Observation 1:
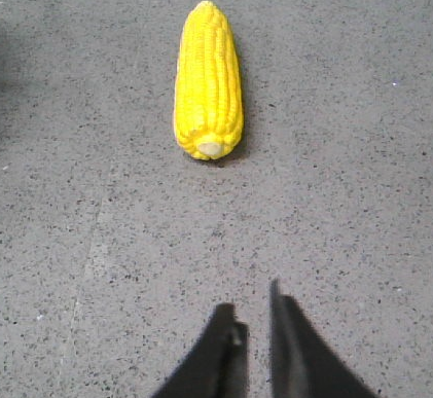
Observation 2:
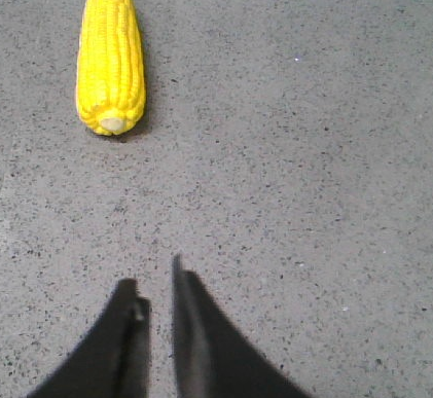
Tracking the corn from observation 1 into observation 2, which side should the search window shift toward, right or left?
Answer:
left
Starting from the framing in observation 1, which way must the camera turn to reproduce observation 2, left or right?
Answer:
right
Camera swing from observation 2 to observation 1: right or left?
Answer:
left
